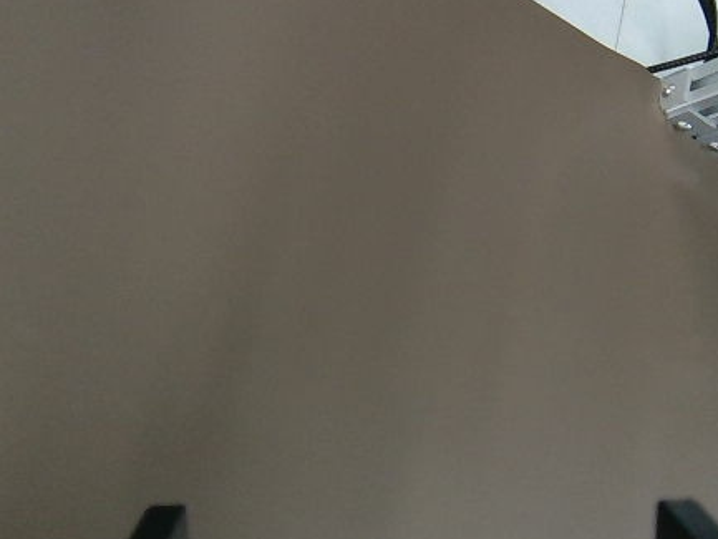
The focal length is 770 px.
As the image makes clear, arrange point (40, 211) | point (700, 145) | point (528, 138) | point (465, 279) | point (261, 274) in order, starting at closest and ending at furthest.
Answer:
1. point (40, 211)
2. point (261, 274)
3. point (465, 279)
4. point (528, 138)
5. point (700, 145)

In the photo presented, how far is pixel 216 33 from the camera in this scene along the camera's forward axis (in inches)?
14.76

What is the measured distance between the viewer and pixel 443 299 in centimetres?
41.4

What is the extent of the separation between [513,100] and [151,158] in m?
0.223

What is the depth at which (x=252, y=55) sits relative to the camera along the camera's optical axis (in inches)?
15.04

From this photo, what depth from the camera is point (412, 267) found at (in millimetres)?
407

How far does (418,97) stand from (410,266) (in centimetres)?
9.7

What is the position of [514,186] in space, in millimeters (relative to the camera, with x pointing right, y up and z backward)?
(91, 49, -451)

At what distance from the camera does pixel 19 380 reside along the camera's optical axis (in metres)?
0.306

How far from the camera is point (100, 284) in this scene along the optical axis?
32.8 centimetres

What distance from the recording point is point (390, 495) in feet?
1.231

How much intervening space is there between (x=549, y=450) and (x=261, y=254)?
0.196m

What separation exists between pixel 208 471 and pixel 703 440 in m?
0.325

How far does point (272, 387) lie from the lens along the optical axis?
357mm

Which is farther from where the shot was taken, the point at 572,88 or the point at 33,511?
the point at 572,88

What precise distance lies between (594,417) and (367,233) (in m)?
0.176

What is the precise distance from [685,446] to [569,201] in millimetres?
169

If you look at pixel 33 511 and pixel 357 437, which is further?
pixel 357 437

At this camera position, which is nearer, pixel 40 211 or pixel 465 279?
pixel 40 211

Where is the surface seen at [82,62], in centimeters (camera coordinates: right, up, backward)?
(-12.4, 9.3, -34.2)

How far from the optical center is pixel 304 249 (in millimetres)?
378

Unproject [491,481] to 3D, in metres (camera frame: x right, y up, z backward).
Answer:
(0.069, -0.110, -0.406)

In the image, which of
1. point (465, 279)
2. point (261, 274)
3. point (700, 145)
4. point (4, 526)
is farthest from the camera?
point (700, 145)
